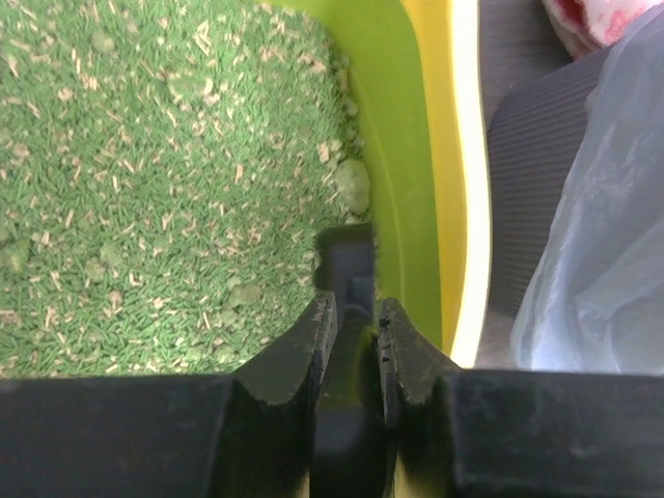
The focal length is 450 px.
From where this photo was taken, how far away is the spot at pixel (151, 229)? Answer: 9.8 in
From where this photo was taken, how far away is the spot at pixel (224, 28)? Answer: 10.1 in
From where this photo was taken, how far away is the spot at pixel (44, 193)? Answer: 9.1 in
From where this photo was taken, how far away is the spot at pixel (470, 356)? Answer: 7.9 in
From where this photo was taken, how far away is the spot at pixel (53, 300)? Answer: 9.5 in
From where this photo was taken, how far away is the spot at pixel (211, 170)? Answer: 10.3 in
